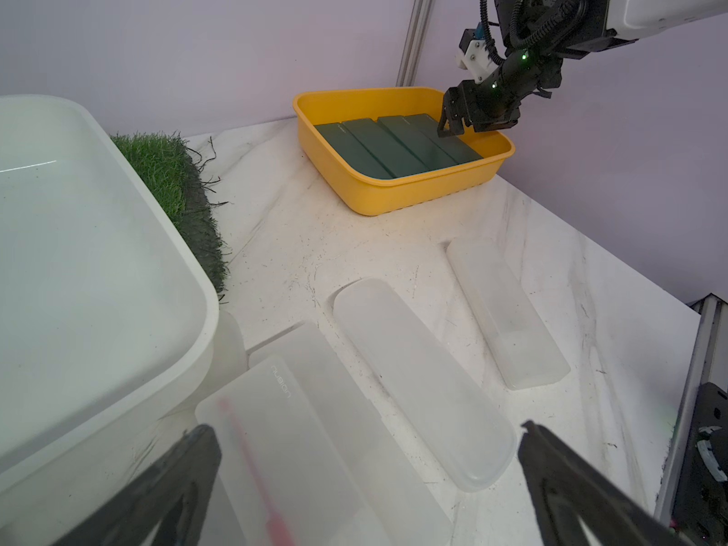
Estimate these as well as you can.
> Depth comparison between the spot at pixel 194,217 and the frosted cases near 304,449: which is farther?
The spot at pixel 194,217
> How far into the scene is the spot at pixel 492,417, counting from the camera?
Approx. 286mm
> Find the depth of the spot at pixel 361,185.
Approx. 401mm
